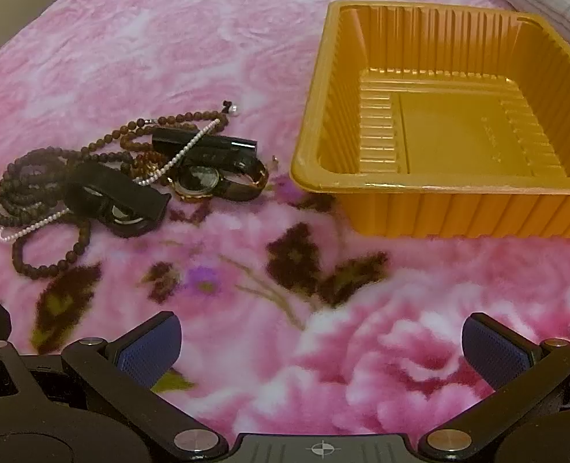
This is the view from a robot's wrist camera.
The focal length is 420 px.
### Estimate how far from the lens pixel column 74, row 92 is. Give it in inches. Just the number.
17.0

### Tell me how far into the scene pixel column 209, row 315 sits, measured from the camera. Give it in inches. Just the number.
8.8

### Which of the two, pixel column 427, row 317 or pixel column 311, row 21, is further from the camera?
pixel column 311, row 21

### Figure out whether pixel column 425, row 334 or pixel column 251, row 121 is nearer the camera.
pixel column 425, row 334

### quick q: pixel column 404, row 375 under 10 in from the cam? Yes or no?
Yes.

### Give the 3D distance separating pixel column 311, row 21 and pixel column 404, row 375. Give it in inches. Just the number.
17.8

